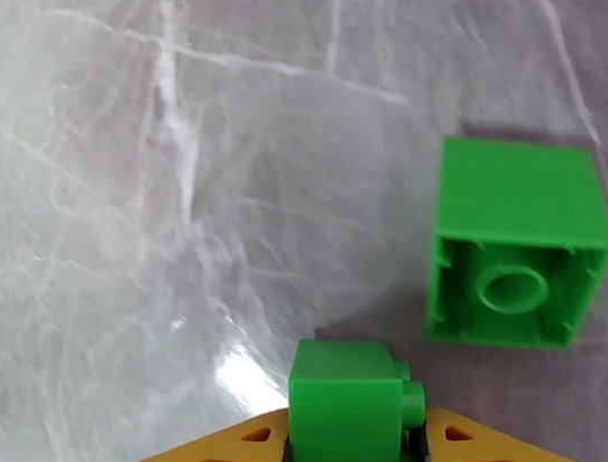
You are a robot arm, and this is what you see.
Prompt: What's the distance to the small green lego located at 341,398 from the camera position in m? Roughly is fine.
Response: approximately 0.07 meters

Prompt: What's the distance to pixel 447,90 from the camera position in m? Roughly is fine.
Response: approximately 0.10 meters

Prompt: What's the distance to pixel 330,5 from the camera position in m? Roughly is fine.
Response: approximately 0.11 meters

